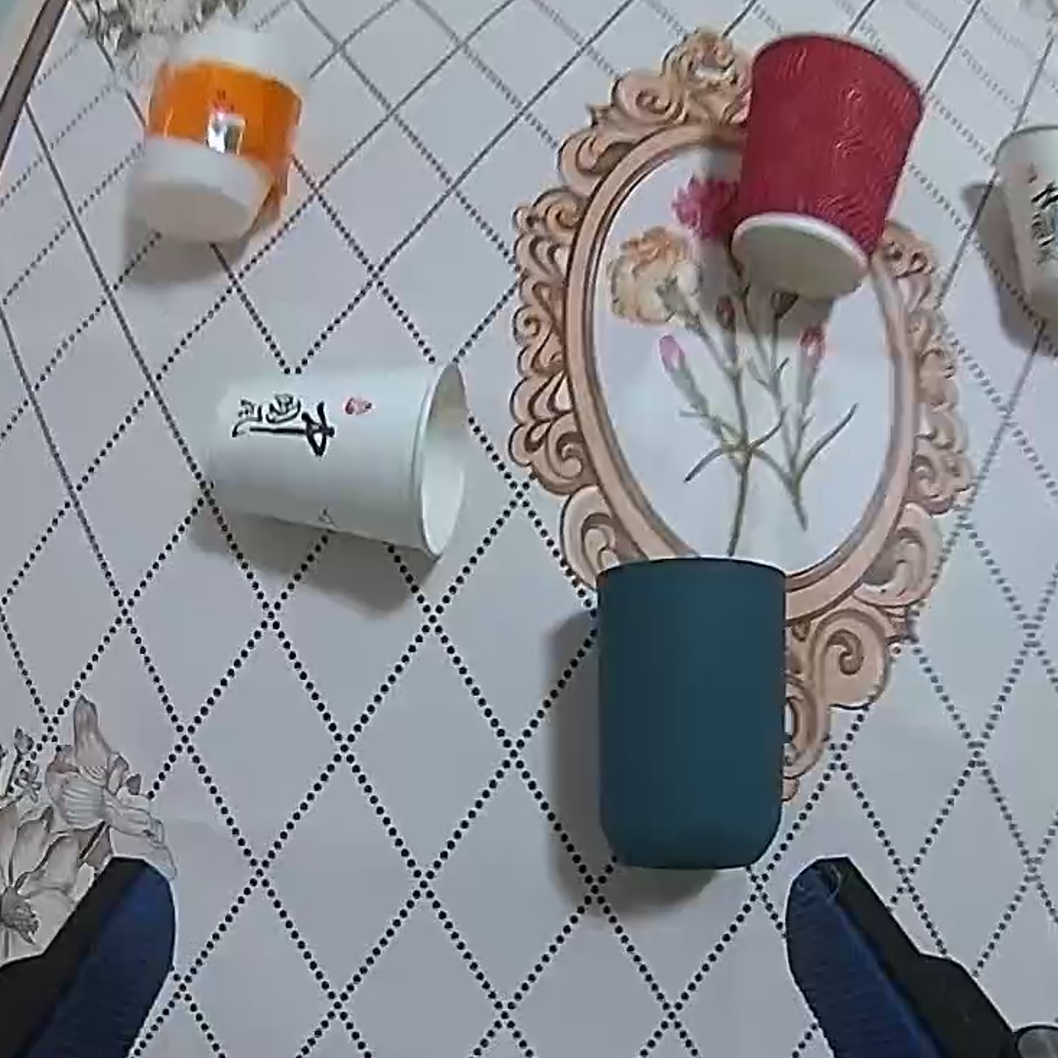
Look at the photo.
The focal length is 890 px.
Setting something down next to the red ribbed cup @ (833, 113) but not between the red ribbed cup @ (833, 113) and the white paper cup @ (352, 451), which side of the red ribbed cup @ (833, 113) should it go, left or right?
Right.

Counting pixel rows from the top of the image, which of the white paper cup @ (352, 451) or the dark teal cup @ (689, 634) has the lower row index?
The white paper cup.

Reading across the image the way English is read, which one comes later, the dark teal cup @ (689, 634) or the white paper cup @ (352, 451)?
The dark teal cup.

If the camera pans right, does the dark teal cup @ (689, 634) leave the frame earlier or later than whatever is at the centre right now?
Later.

If a hand at the photo's centre reaches for the red ribbed cup @ (833, 113), does it go right or left?
Right.

